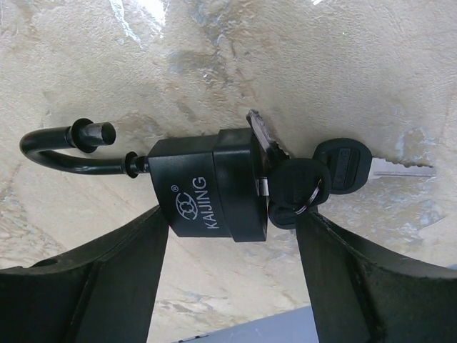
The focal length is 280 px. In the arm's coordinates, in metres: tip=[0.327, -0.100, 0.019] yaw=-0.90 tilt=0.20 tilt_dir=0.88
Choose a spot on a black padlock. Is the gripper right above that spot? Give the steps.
Black padlock: at (207, 176)
Spot straight below the gripper: (231, 209)
Error right in the picture ≈ -0.009 m
Error up in the picture ≈ 0.032 m
Picture right, in the arm's axes = (cos(yaw), sin(yaw)) = (cos(-0.90), sin(-0.90)) = (0.622, -0.783)
Picture up, in the arm's axes = (-sin(yaw), cos(yaw)) = (0.783, 0.622)
Move = error right × picture right + error up × picture up = -0.009 × (0.622, -0.783) + 0.032 × (0.783, 0.622) = (0.019, 0.027) m
New position = tip + move = (0.327, -0.100) + (0.019, 0.027) = (0.346, -0.073) m
Distance to move = √(0.019² + 0.027²) = 0.033 m
Lined up (within 0.02 m)? 0.033 ≥ 0.02, so no
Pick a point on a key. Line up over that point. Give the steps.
Key: at (350, 161)
Spot straight below the gripper: (231, 209)
Error right in the picture ≈ 0.055 m
Error up in the picture ≈ 0.033 m
Picture right, in the arm's axes = (cos(yaw), sin(yaw)) = (cos(-0.90), sin(-0.90)) = (0.622, -0.783)
Picture up, in the arm's axes = (-sin(yaw), cos(yaw)) = (0.783, 0.622)
Move = error right × picture right + error up × picture up = 0.055 × (0.622, -0.783) + 0.033 × (0.783, 0.622) = (0.060, -0.023) m
New position = tip + move = (0.327, -0.100) + (0.060, -0.023) = (0.387, -0.123) m
Distance to move = √(0.060² + (-0.023)²) = 0.064 m
Already lined up (within 0.02 m)? 0.064 ≥ 0.02, so no
